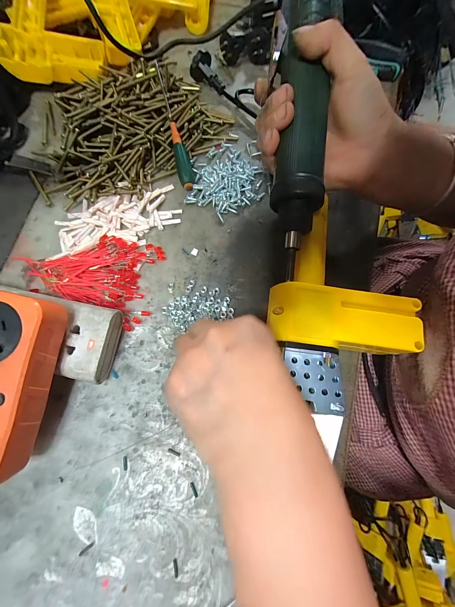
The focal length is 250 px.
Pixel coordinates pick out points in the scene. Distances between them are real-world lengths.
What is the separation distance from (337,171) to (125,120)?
233mm

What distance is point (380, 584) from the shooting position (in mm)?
598

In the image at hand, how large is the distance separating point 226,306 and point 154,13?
16.91 inches

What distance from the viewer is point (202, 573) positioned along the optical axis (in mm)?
181

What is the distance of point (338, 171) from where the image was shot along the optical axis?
21.1cm

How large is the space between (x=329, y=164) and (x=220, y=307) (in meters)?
0.16

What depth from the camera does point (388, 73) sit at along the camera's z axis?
13.17 inches

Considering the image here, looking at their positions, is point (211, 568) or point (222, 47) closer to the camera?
point (211, 568)

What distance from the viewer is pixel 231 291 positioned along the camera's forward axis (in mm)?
248

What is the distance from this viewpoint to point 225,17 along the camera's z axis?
38.8 cm

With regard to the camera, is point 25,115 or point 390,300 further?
point 25,115

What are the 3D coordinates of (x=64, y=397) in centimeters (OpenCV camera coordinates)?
(-14.2, 8.2, 21.5)

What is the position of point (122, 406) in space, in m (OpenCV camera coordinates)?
(-0.091, 0.090, 0.214)

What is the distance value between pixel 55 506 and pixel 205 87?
0.48 m

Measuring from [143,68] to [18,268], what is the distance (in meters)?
0.26

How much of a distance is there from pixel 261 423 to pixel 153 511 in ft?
0.48

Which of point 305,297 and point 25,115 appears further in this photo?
point 25,115

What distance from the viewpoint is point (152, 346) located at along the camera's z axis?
0.757 ft

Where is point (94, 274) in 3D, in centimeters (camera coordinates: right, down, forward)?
(-12.9, -2.9, 24.0)

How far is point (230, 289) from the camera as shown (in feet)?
0.82

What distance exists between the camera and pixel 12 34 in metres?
0.29
